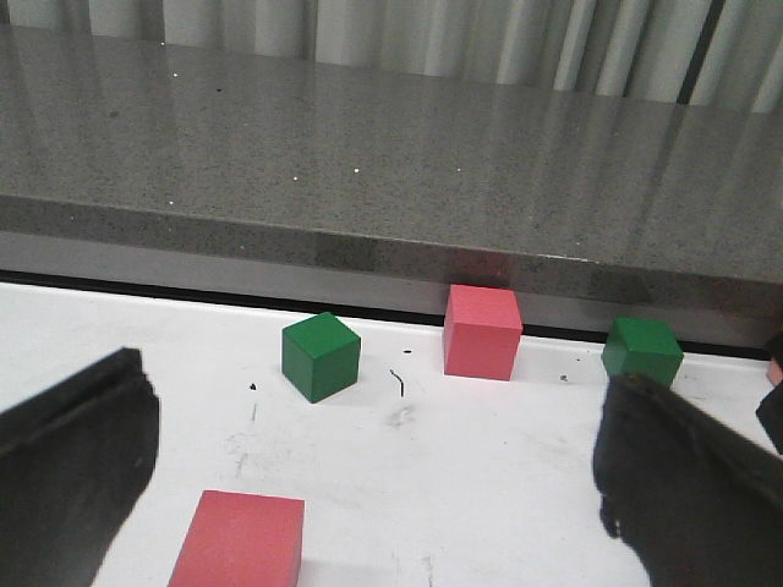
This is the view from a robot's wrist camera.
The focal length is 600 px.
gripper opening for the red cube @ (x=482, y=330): 6.5 cm
